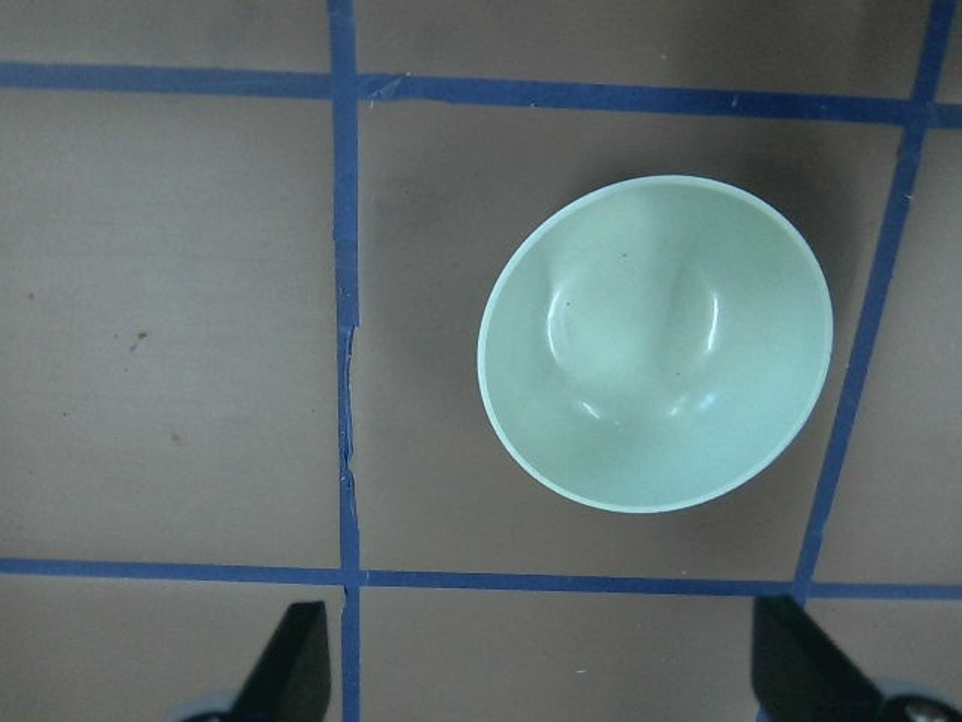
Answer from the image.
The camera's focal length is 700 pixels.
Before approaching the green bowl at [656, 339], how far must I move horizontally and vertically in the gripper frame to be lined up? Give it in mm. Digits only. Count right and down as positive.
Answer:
(65, -50)
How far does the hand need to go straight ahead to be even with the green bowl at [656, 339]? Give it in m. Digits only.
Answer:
0.161
